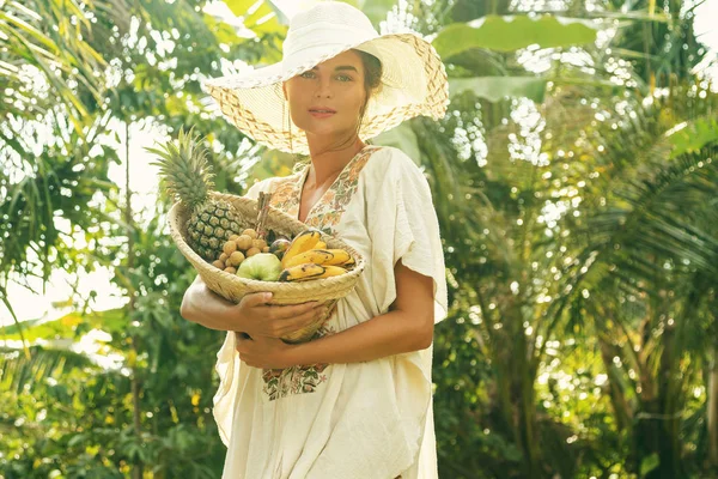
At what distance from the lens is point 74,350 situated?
6926 millimetres

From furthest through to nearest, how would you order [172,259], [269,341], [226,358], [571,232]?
1. [571,232]
2. [172,259]
3. [226,358]
4. [269,341]

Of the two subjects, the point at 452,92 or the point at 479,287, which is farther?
the point at 479,287

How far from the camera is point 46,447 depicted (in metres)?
6.47

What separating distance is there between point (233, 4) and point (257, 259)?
4.77 m

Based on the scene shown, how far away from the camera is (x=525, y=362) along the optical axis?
8.12 meters

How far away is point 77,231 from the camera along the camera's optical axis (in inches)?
239

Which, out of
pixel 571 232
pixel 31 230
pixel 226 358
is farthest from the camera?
pixel 571 232

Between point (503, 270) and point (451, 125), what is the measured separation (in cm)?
116

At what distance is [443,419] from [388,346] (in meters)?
5.23

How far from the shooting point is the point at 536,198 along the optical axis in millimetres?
7867

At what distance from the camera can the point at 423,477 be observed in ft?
8.58

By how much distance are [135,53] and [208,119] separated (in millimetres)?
605

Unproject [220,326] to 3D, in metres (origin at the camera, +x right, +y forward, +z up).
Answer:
(-0.31, 2.35, -0.20)

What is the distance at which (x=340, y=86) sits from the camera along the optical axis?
258 centimetres

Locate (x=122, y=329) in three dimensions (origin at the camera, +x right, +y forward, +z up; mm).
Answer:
(-1508, 6594, -576)

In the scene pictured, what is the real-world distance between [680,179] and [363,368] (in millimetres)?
5141

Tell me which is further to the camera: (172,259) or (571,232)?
(571,232)

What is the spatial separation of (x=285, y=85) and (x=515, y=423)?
6174mm

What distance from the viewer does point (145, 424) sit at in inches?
266

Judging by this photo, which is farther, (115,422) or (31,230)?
(115,422)

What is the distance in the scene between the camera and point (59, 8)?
12.0 ft

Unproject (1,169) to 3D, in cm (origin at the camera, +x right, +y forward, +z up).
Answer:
(-176, 508, 34)
